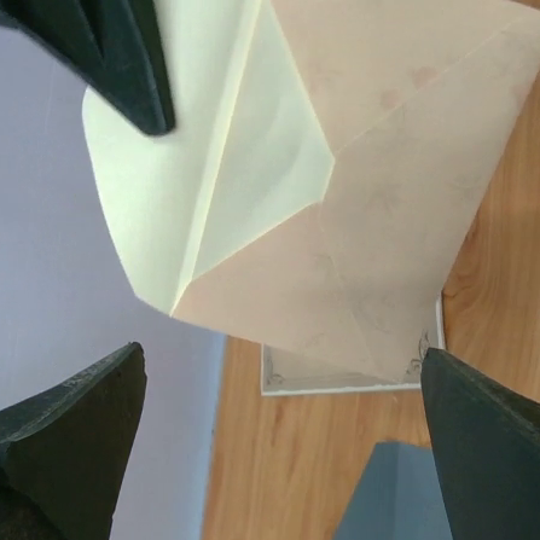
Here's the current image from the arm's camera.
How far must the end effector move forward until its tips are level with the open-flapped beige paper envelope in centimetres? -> 7.8
